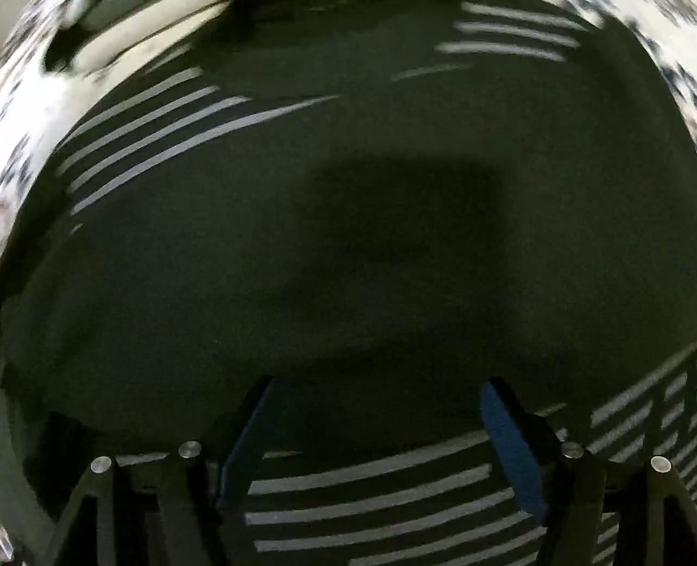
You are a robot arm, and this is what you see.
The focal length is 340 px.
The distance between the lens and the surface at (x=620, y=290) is 4.8 in.
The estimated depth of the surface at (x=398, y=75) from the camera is 5.6 in.
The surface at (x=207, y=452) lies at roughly 2.9 in from the camera.
